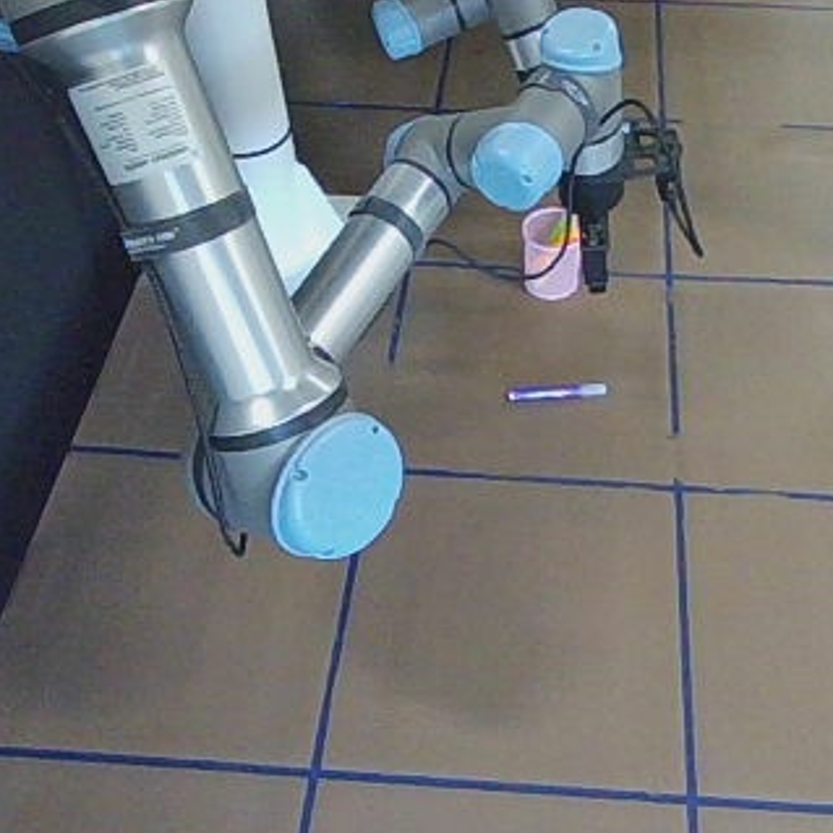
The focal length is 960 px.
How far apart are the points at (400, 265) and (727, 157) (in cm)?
91.5
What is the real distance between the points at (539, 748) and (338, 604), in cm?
29.3
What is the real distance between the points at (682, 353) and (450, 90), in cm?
74.2
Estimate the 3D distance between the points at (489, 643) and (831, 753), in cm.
39.1
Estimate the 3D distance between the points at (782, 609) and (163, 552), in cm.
75.0
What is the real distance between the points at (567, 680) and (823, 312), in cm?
71.5
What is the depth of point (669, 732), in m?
1.050
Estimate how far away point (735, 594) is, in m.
1.149
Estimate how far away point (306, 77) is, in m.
1.769
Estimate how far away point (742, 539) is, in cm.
119.4
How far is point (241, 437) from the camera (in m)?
0.712
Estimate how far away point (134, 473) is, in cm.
125.0
